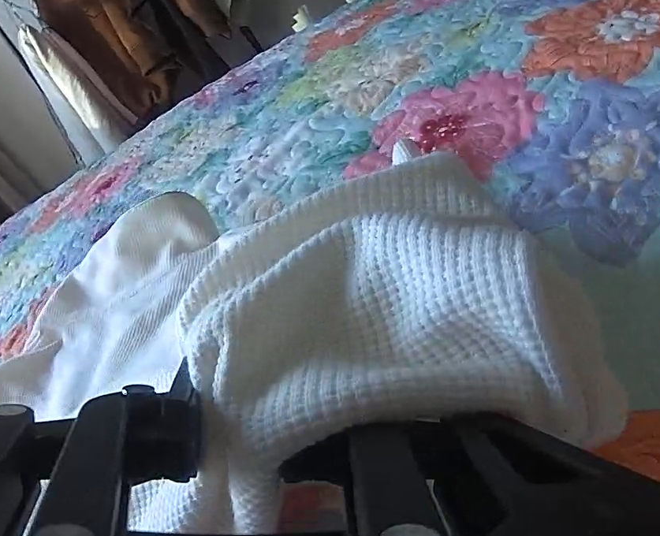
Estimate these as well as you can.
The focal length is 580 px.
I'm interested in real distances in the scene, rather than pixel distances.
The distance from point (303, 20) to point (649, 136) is 140 cm.
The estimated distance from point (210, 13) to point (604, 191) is 116 cm.
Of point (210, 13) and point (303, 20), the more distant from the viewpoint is point (303, 20).
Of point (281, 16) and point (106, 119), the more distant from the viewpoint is point (281, 16).
